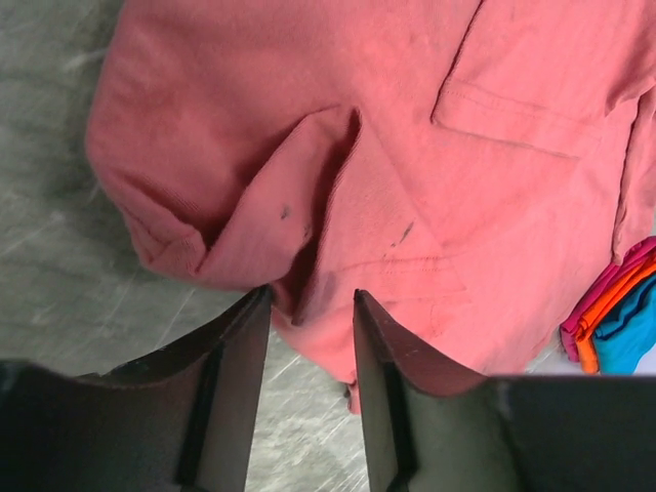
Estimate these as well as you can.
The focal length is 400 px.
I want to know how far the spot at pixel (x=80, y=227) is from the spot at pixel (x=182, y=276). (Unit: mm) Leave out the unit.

31

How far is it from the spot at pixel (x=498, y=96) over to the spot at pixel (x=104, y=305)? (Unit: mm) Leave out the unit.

195

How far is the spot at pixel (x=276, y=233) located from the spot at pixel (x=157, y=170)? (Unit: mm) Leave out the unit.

43

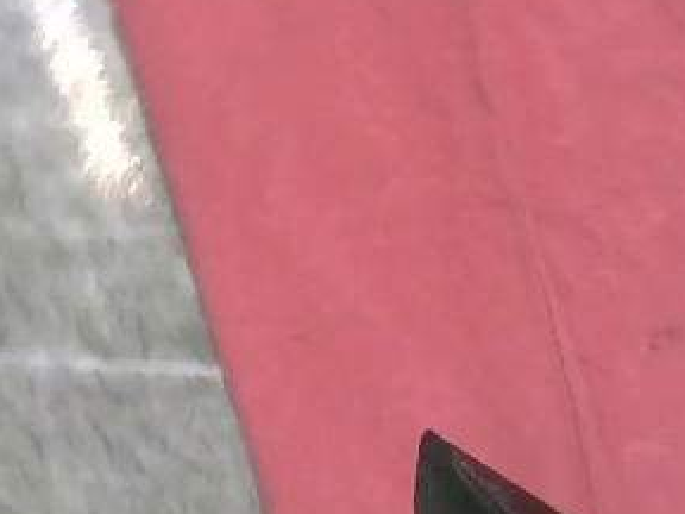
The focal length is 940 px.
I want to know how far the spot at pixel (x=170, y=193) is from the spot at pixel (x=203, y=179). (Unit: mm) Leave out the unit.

11

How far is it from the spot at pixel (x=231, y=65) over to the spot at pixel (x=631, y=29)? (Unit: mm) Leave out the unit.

135

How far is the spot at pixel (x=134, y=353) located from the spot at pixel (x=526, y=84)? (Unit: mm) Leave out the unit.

154

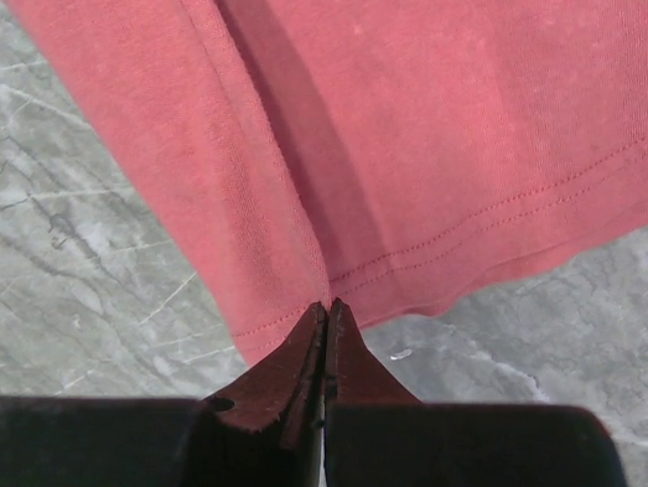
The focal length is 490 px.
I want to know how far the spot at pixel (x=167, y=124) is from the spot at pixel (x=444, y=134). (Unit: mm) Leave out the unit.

86

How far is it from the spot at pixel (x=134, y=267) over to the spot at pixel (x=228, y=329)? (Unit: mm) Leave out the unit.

41

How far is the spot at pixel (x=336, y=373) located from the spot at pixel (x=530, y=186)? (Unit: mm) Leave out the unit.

106

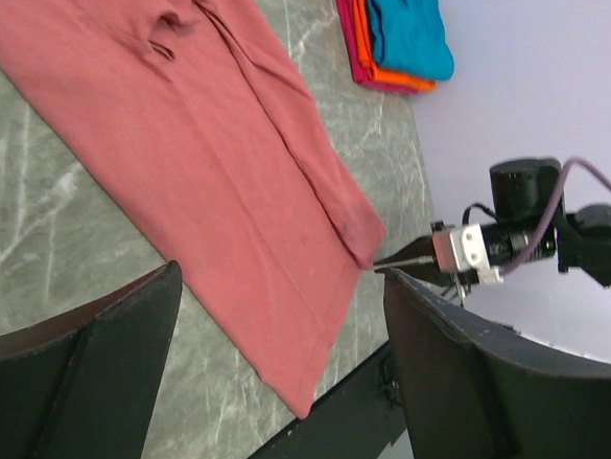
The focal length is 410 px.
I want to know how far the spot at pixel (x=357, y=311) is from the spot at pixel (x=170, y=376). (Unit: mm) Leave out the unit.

292

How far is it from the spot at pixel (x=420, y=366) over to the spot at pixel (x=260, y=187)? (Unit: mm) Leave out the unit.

351

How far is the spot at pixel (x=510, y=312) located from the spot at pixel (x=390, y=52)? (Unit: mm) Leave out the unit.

563

